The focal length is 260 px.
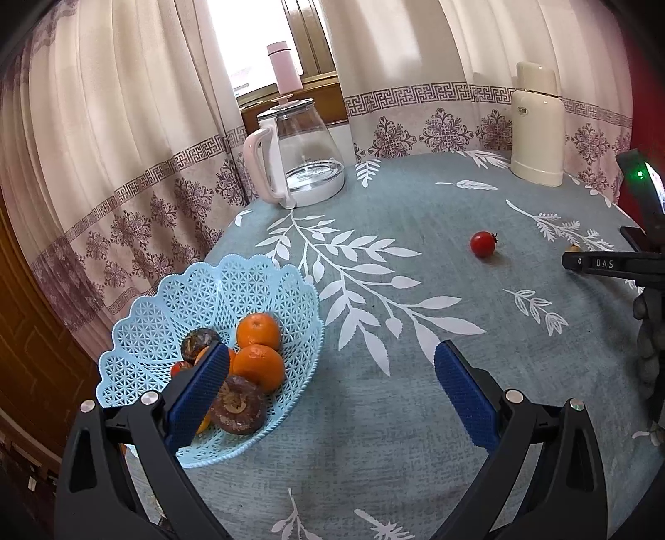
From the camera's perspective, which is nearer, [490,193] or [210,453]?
[210,453]

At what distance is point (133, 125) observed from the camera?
46.1 centimetres

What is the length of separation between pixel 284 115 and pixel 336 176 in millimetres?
155

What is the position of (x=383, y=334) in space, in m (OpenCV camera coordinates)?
(0.046, 0.053, 0.212)

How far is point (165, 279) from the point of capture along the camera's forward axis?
9.68 inches

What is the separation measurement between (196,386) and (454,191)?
0.428m

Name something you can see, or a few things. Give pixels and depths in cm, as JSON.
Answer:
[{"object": "pale-blue lattice plastic basket", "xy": [166, 308], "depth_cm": 24.2}]

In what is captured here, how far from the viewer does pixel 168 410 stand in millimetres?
61

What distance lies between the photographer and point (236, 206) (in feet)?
2.140

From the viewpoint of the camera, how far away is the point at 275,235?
1.255 ft

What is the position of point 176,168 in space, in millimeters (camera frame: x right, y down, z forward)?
(-427, -291, 578)

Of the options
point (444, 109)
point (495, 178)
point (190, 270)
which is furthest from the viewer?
point (444, 109)

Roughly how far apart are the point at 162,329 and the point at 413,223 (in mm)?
337

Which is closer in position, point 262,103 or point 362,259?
point 362,259

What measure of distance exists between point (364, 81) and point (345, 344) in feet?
1.865

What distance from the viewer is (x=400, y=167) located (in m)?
0.500

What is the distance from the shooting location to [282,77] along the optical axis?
51.9cm

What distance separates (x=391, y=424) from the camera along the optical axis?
0.148 metres
